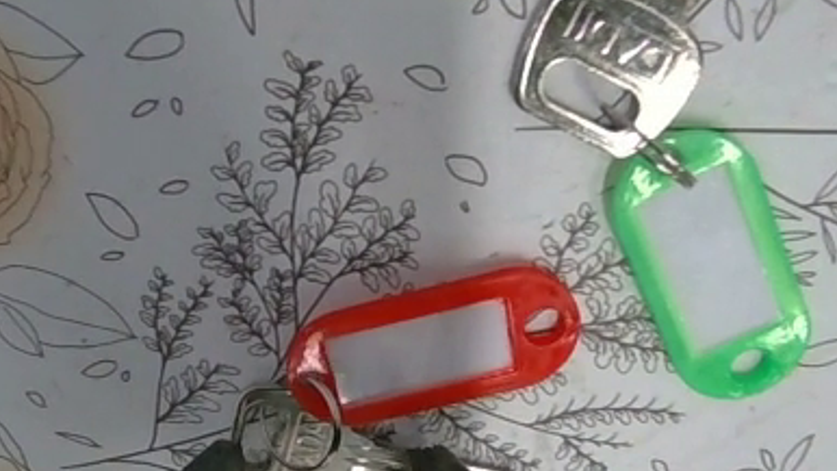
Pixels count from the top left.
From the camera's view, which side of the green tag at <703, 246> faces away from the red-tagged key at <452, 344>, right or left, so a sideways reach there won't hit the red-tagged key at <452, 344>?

Right

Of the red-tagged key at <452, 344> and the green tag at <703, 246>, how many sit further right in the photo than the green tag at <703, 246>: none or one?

None

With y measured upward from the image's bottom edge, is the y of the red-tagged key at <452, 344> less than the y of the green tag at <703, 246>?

Yes

